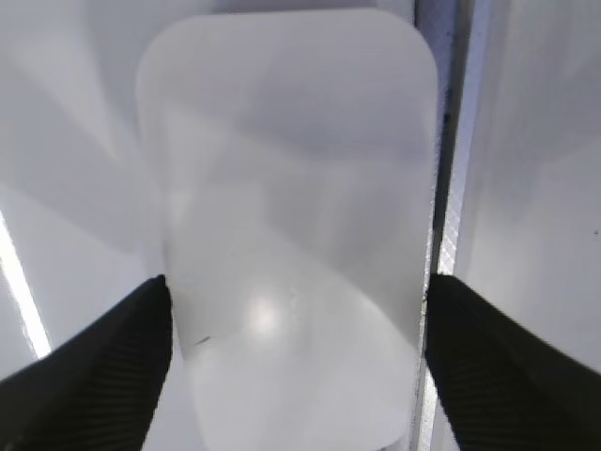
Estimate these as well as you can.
Compute the depth of the point at (454, 37) in camera coordinates. Tell me briefly.
Answer: About 5.0 inches from the camera.
Compute the depth of the point at (331, 100) in camera coordinates. Tell me briefly.
Answer: About 4.0 inches from the camera.
Compute the depth of the point at (415, 274) in camera coordinates. Tell me briefly.
Answer: About 4.8 inches from the camera.
Compute the depth of the point at (24, 243) in camera coordinates. Tell me briefly.
Answer: About 5.8 inches from the camera.
Compute the depth of the point at (77, 347) in camera coordinates. Tell me briefly.
Answer: About 3.4 inches from the camera.
Compute the depth of the point at (528, 242) in camera coordinates. Tell me briefly.
Answer: About 6.5 inches from the camera.
I'd like the distance from the camera to the point at (285, 83). Tell me briefly.
Answer: The camera is 3.9 inches from the point at (285, 83).
dist the point at (528, 242) to the point at (77, 347)? Tell me briefly.
Answer: I get 5.7 inches.
